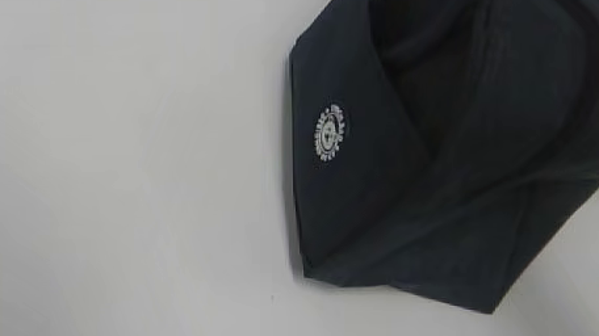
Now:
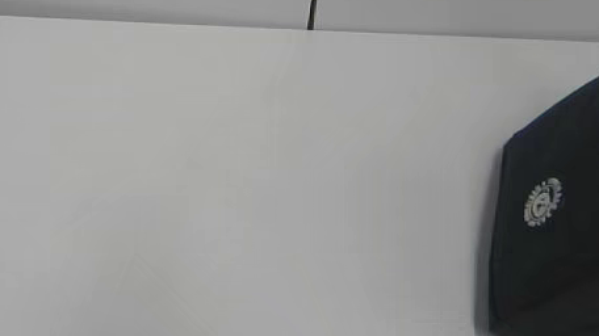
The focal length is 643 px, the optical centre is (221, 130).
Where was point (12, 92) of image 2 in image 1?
out of view
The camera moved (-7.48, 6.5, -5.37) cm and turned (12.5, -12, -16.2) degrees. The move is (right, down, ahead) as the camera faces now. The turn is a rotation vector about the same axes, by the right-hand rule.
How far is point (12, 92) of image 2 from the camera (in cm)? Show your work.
In image 1: out of view, so can't triangulate
Depth ≈ 54.8 cm
